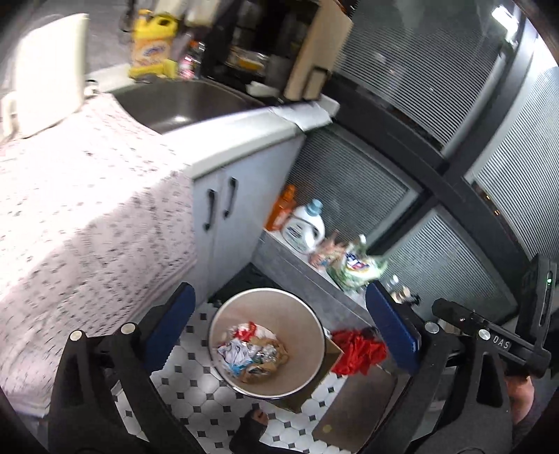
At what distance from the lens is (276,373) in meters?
0.483

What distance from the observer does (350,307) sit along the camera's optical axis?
92.8 cm

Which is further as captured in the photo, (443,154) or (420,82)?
(443,154)

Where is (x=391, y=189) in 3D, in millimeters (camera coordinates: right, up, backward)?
(401, 121, -690)

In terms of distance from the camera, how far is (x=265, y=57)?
0.470 metres

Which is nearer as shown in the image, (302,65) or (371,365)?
(302,65)

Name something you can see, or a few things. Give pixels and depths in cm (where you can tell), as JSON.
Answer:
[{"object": "patterned cloth", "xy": [87, 210]}, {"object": "crumpled wrapper", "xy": [241, 351], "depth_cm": 51.8}, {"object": "round bin", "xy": [311, 316], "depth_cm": 44.4}]

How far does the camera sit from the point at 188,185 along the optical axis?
309 millimetres

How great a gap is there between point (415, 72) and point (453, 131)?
8.85 inches

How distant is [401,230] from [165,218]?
2.516 feet

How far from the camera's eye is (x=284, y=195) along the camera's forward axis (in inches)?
33.40

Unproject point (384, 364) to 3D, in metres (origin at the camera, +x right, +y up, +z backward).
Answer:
(0.664, -0.892, -1.023)

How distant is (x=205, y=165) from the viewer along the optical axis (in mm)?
319

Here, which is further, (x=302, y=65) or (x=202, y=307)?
(x=202, y=307)

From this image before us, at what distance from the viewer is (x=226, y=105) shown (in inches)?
21.29

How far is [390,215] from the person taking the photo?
741 mm

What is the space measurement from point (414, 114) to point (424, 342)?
72.5 cm

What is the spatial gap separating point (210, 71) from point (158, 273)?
621 mm
